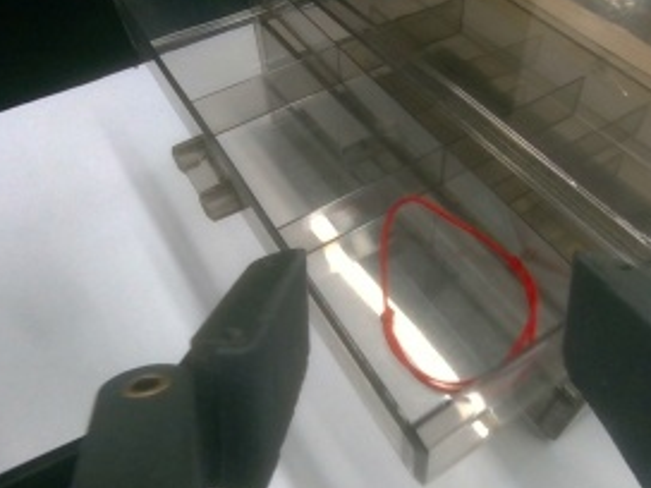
the box @ (508, 144) z-depth ... 15 cm
point (439, 180) depth value ... 18 cm
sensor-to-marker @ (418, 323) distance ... not in frame
